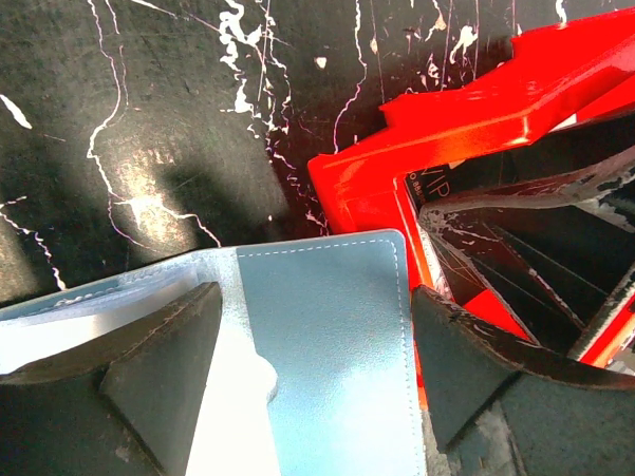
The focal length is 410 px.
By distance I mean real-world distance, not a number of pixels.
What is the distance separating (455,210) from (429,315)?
5.6 centimetres

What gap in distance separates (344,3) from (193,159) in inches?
3.35

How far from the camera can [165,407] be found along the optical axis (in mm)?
98

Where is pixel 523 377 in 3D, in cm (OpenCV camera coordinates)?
(3.5, 2.4, 7.0)

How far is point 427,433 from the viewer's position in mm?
246

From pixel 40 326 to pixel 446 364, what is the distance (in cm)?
11.6

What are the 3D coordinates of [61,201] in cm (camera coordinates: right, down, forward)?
(-7.8, -1.1, 12.5)

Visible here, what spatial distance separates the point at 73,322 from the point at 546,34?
0.222 metres

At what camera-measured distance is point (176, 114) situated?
0.136m

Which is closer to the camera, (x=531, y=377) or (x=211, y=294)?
(x=531, y=377)

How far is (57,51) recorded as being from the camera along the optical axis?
4.59 inches

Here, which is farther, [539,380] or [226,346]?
[226,346]

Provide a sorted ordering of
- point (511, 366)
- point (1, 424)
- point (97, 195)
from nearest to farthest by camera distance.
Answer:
point (1, 424) < point (511, 366) < point (97, 195)

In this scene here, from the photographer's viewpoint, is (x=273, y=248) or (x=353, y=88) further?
(x=353, y=88)

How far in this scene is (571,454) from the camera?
0.059 metres

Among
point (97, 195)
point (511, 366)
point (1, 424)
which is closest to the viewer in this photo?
point (1, 424)

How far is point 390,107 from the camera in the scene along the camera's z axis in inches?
6.74

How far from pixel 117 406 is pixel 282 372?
82 millimetres

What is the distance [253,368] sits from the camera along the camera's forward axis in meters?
0.150

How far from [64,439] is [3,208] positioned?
8.7cm

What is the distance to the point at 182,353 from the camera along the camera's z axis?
4.31 inches

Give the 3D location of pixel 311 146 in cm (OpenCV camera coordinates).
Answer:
(-0.3, -3.7, 16.5)

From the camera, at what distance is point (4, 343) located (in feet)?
0.387
